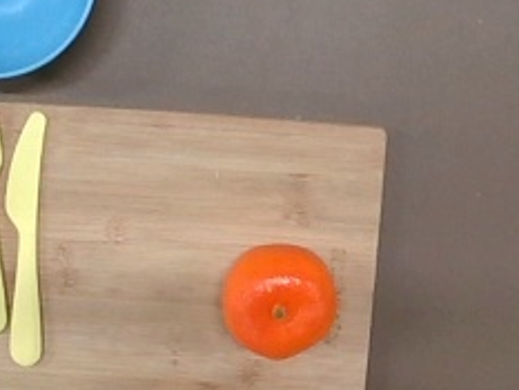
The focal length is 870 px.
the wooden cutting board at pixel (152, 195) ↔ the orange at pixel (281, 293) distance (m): 0.116
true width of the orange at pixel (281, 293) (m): 0.072
